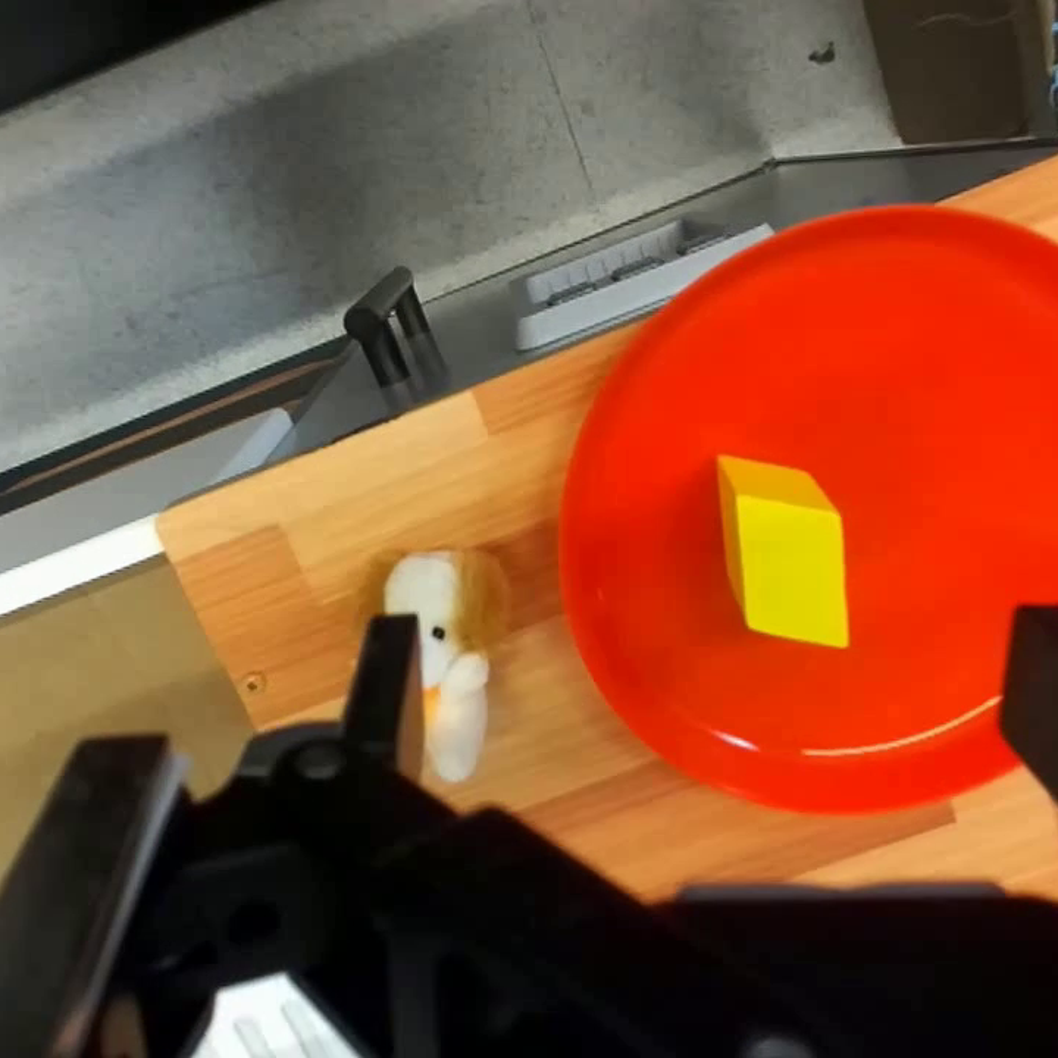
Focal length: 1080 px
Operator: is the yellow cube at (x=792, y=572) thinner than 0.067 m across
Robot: yep
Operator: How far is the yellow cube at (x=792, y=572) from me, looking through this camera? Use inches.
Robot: 10.9
